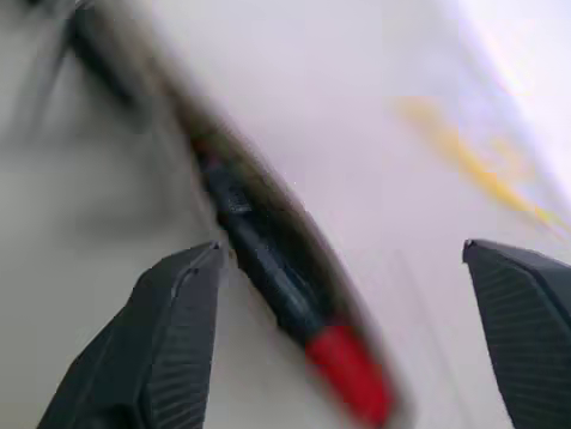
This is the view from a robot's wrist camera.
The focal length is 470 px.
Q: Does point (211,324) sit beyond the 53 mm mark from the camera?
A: yes
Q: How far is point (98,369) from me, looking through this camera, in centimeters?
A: 6 cm
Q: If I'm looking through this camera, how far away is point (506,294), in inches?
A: 3 in
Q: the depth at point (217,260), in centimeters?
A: 10 cm
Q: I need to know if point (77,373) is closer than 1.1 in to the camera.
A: no
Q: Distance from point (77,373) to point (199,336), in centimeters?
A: 2 cm
